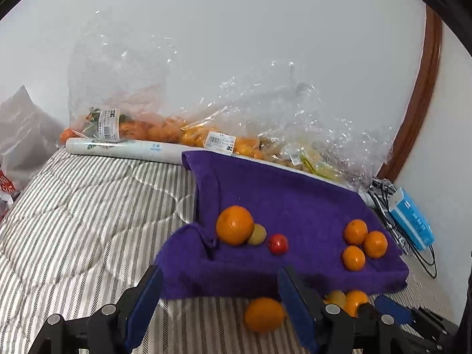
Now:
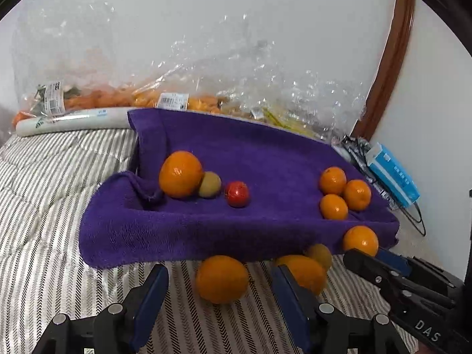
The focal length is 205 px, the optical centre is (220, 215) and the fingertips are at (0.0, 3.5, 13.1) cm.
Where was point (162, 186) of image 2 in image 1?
[218, 233]
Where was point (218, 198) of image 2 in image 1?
[263, 247]
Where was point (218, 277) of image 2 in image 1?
[261, 313]
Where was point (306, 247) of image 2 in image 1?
[328, 293]
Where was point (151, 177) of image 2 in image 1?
[209, 223]
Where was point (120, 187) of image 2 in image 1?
[190, 238]
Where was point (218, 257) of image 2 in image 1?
[263, 298]
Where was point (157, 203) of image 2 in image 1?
[214, 249]
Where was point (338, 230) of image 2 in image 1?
[355, 280]
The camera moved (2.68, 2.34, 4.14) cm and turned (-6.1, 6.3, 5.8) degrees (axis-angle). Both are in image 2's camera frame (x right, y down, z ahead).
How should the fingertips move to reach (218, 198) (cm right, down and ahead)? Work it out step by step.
In image 1: (263, 247)
Lens distortion: small
With the camera's turn undone = (263, 247) rotated by (6.1, -6.3, -5.8) degrees = (241, 221)
Disparity in x = 241 - 218 = 23 px
Pixels from centre = 241 - 220 = 21 px
Depth = (focal length * move right - pixels from centre * move ahead) / disparity = (205 * 2.68 - 21 * 4.14) / 23 = (549.4 - 86.94) / 23 = 462.46 / 23 = 20.1 cm
Right of the camera = (x - centre x) * depth / focal length = (218 - 220) * 20.1 / 205 = -0.2 cm
Down from the camera = (y - centre y) * depth / focal length = (198 - 215) * 20.1 / 205 = -1.7 cm
From the fingertips = (right, down, depth) - fingertips = (-0.2, -1.7, 20.1) - (0.0, 3.5, 13.1) = (-0.2, -5.2, 7.0) cm
Between the fingers? no
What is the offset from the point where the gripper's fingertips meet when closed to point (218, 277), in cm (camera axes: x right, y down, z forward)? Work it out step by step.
In image 1: (261, 313)
Lens distortion: too large to triangulate
Estimated depth ≈ 11.8 cm
Right of the camera = (x - centre x) * depth / focal length = (218 - 220) * 11.8 / 205 = -0.1 cm
Down from the camera = (y - centre y) * depth / focal length = (277 - 215) * 11.8 / 205 = 3.6 cm
From the fingertips = (right, down, depth) - fingertips = (-0.1, 3.6, 11.8) - (0.0, 3.5, 13.1) = (-0.1, 0.1, -1.3) cm
Between the fingers? yes
